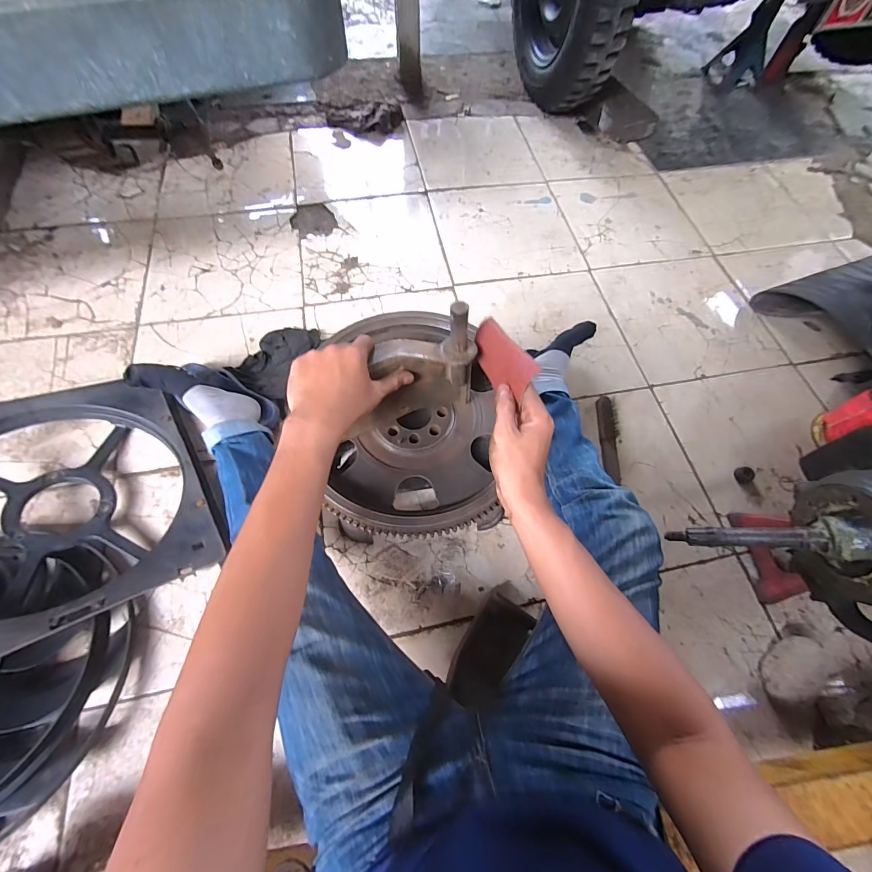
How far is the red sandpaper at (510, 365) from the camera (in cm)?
41.8
